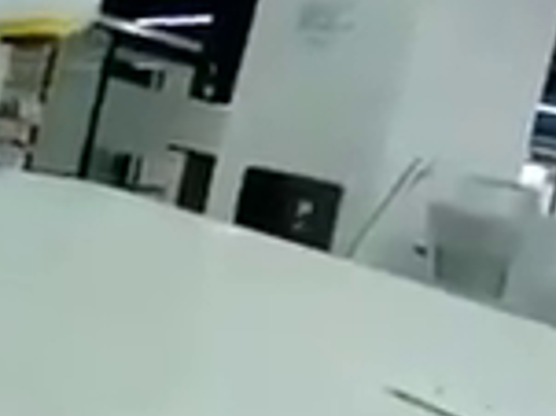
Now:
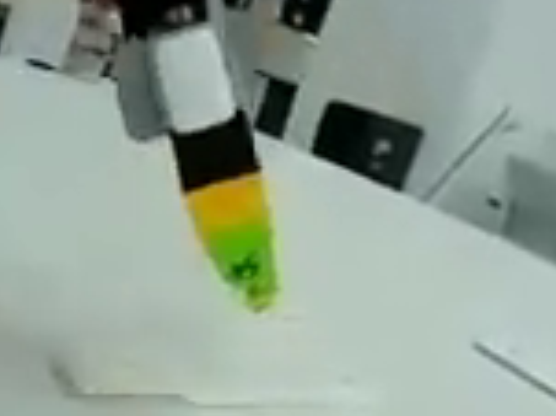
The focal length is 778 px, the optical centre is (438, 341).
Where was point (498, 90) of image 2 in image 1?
[412, 138]
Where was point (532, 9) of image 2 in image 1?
[437, 53]
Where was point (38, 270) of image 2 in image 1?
out of view
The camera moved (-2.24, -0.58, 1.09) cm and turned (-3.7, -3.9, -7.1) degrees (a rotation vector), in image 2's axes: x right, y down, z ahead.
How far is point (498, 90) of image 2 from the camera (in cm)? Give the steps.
Match in image 1: (412, 138)
Lens distortion: too large to triangulate
Estimated depth: about 294.2 cm
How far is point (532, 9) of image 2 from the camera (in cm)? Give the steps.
Match in image 1: (437, 53)
Lens distortion: too large to triangulate
Estimated depth: about 285.0 cm
